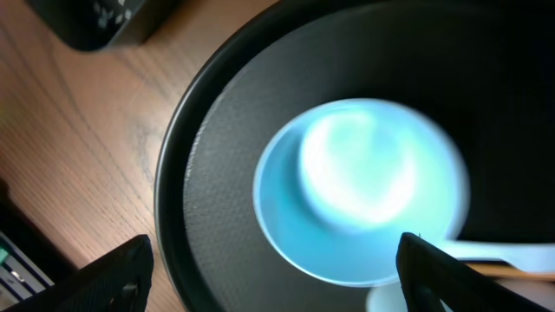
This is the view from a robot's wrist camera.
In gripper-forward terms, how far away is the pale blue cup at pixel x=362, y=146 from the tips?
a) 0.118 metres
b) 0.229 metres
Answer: a
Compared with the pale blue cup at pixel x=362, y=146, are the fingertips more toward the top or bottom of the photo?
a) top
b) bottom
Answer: b
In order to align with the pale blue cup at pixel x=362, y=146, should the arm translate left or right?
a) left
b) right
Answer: b
